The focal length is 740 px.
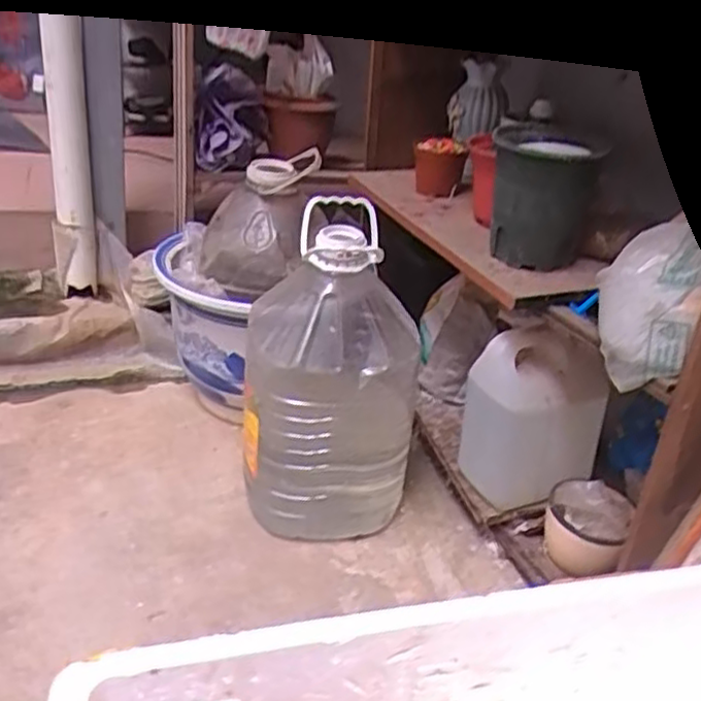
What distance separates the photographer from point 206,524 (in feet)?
3.952

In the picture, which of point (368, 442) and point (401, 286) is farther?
point (401, 286)

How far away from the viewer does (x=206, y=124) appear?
1.419 m

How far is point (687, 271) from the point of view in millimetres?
781

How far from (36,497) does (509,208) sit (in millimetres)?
892

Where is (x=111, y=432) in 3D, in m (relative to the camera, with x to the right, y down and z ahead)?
(-0.449, 0.154, 1.383)

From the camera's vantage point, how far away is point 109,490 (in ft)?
4.077

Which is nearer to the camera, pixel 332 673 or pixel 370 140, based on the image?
pixel 332 673

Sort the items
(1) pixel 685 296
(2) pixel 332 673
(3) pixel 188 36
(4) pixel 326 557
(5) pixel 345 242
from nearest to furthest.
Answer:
(2) pixel 332 673
(1) pixel 685 296
(5) pixel 345 242
(4) pixel 326 557
(3) pixel 188 36

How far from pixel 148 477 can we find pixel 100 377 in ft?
1.148

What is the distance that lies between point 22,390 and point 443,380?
2.786 feet

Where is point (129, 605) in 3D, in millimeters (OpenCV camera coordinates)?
(-313, 361, 1042)

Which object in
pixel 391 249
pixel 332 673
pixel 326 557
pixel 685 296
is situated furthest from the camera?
pixel 391 249

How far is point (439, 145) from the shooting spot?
128.4cm

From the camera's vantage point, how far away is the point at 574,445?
43.40 inches

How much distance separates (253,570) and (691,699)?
0.623 meters

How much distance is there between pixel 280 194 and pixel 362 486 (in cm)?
50.3

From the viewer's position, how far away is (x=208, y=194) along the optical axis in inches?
62.35

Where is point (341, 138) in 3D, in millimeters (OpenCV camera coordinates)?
(-21, -518, 1798)

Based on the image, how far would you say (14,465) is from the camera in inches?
50.64

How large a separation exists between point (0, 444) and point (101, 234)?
0.451m

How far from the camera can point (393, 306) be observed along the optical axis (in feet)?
3.468

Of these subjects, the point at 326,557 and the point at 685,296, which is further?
the point at 326,557
